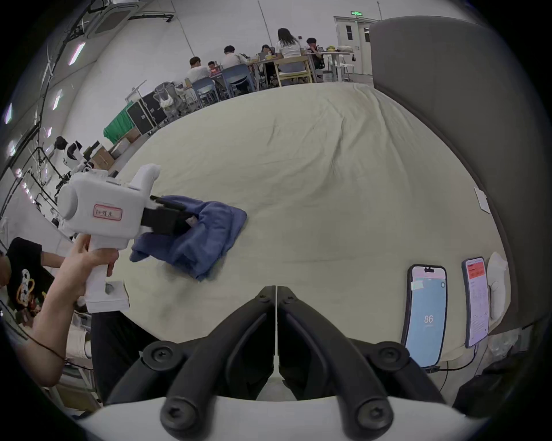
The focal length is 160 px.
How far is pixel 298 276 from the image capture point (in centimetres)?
23.6

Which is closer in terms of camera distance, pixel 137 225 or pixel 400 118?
pixel 137 225

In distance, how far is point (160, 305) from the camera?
0.24 m

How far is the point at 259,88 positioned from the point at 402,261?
4.31 m

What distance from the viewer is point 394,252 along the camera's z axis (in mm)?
217

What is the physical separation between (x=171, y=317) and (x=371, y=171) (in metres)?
0.51

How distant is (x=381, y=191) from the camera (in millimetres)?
284

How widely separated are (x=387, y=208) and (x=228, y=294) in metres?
0.32

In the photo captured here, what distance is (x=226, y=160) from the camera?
0.46 metres

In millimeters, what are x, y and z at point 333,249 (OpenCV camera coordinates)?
(90, 45, 247)

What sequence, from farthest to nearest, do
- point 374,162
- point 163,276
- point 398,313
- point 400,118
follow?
point 400,118 > point 374,162 > point 163,276 > point 398,313

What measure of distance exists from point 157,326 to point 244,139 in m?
0.58

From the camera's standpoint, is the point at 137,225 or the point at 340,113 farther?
the point at 340,113

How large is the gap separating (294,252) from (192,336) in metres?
0.23

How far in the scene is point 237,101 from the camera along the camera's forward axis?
37.06 inches

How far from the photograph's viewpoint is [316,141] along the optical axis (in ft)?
1.36

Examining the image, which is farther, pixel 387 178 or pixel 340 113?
pixel 340 113

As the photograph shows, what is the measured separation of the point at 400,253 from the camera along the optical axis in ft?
0.70

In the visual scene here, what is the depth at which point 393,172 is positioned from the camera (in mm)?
305

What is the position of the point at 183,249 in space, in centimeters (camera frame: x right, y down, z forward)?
(-15.2, 4.8, 23.9)

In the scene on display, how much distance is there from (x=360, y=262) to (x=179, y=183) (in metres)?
0.53

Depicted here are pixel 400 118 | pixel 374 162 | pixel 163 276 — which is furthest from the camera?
pixel 400 118

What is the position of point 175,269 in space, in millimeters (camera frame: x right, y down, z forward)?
(-205, 100, 285)
